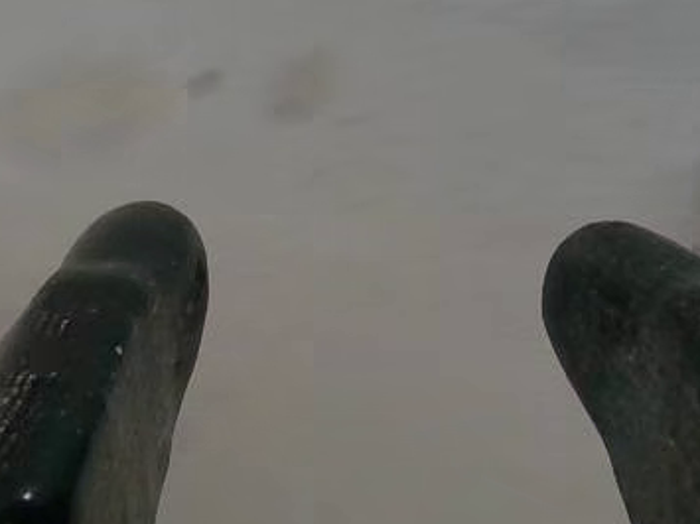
Query: Depth estimate for the spot at pixel (x=466, y=194), please.
Result: 29.2 cm
Query: Is the spot at pixel (x=407, y=276) more than 54 cm from where the picture was taken?
Result: No
Query: how far is it the spot at pixel (x=71, y=71) to the spot at pixel (x=407, y=276)
Result: 16.1 cm
Query: Give me the range from the camera to the spot at pixel (x=71, y=71).
Result: 32.1 cm
Query: Determine the distance from the spot at pixel (x=466, y=194) to the spot at pixel (x=456, y=26).
Result: 6.1 cm
Query: Going by depth from the camera, is the spot at pixel (x=456, y=26) the nearer one relative to the spot at pixel (x=127, y=367)?
Result: No
